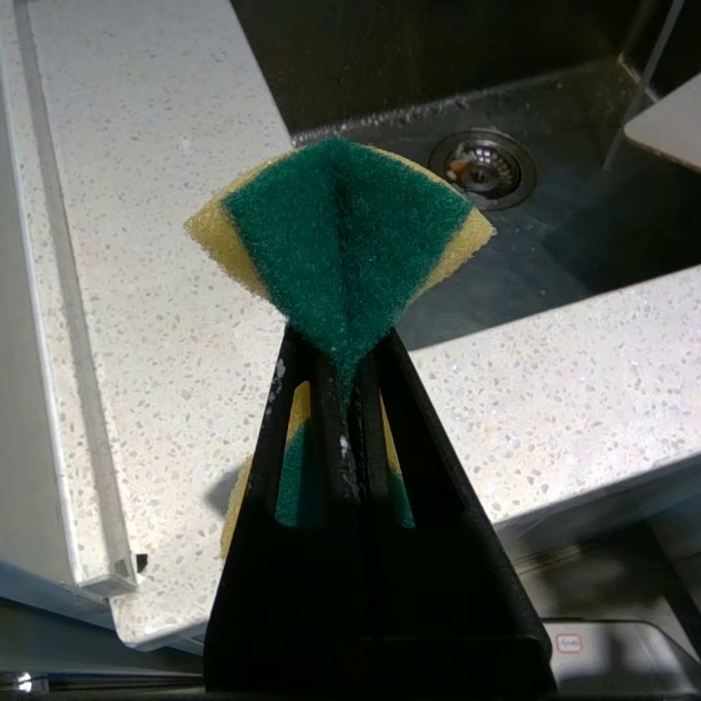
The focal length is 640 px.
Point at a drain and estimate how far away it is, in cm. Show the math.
Position in the image: (479, 159)
Endpoints: (449, 135), (526, 197)
Size in the image = √((526 - 449)² + (197 - 135)²) = 99 px
True size ≈ 11.5 cm
Depth = focal length × true size / size in the image = 640 × 11.5 / 99 = 74.3 cm
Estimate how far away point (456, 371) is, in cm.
35.0
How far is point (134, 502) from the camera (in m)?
0.316
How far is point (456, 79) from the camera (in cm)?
72.5
